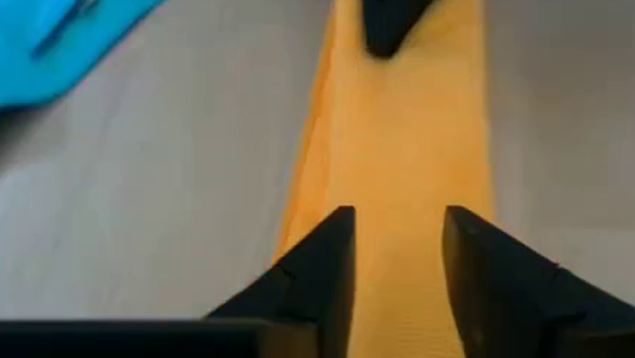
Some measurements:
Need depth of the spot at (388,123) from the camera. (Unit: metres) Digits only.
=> 0.186
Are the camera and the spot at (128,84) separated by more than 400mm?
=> no
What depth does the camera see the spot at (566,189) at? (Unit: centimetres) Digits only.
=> 16.6
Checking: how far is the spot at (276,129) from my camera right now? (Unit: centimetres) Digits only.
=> 20.8
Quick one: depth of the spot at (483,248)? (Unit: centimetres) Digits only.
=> 7.9
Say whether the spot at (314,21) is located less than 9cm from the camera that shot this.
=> no
